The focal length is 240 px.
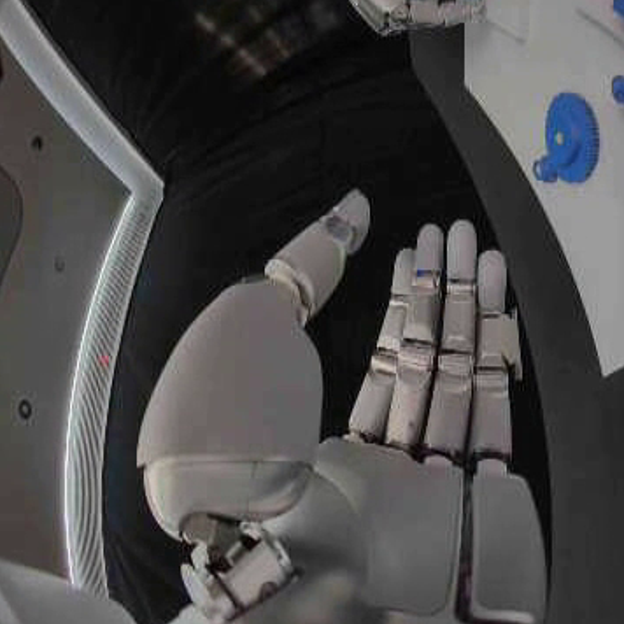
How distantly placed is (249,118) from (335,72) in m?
0.550

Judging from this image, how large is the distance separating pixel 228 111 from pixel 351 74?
2.411 feet

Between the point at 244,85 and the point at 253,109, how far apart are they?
5.45 inches

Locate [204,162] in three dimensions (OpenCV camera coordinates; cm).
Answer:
(-70.7, -75.9, 135.1)

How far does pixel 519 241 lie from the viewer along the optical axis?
244 millimetres

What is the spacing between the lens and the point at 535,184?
0.565 ft

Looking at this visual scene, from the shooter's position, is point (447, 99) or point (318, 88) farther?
point (318, 88)

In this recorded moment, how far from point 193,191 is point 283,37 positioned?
85.4cm

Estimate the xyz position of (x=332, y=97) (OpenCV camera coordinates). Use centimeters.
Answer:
(8.3, -86.5, 101.9)

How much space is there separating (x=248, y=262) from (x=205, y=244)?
0.324 m

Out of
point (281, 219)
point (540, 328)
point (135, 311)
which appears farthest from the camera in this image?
point (135, 311)

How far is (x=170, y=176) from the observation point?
4.902 ft

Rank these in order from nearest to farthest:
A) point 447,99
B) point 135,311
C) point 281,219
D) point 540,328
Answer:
point 540,328 < point 447,99 < point 281,219 < point 135,311

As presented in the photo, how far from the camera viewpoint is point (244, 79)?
42.47 inches

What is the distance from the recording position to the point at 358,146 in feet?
2.786

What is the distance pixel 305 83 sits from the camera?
1.106 metres

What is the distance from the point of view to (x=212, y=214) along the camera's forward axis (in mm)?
1112

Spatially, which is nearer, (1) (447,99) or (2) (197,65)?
(1) (447,99)

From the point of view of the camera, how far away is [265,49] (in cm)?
95.7

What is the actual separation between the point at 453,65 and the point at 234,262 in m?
0.876

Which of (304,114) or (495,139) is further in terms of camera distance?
(304,114)

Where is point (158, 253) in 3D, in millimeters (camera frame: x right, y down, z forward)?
(-926, -273, 1272)

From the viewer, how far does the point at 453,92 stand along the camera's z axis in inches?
13.35
